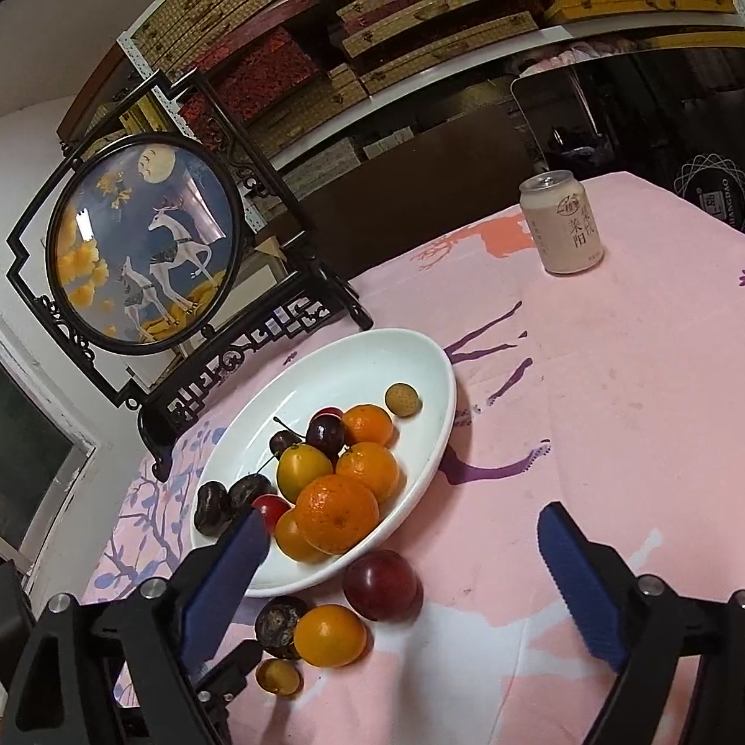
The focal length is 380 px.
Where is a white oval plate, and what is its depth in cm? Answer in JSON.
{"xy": [352, 371], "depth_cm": 36.4}
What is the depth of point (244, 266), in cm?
115.5
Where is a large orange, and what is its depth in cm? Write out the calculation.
Position in the image: (370, 464)
Opposite edges: (347, 450), (397, 485)
Size in the image = sqrt((397 - 347)^2 + (485 - 450)^2) = 61 px
True size ≈ 3.8 cm
Depth = focal length * true size / size in the image = 380 * 3.8 / 61 = 23.7 cm
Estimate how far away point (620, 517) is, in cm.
16.0
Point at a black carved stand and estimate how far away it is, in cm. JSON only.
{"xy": [311, 295], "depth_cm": 49.2}
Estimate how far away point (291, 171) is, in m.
1.022
